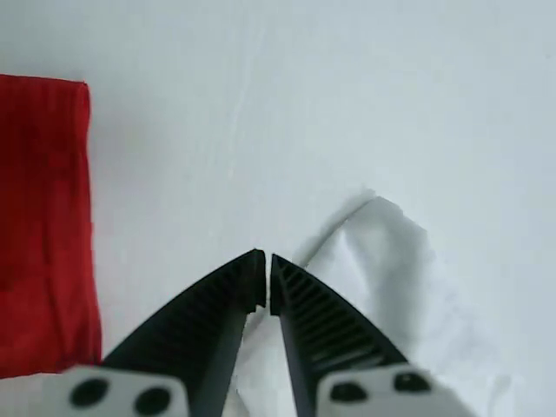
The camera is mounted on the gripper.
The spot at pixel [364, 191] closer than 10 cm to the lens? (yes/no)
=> No
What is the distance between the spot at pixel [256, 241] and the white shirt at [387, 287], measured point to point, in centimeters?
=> 8.4 cm
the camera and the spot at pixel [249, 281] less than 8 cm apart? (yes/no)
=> No
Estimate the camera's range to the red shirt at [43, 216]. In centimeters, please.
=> 19.4 cm
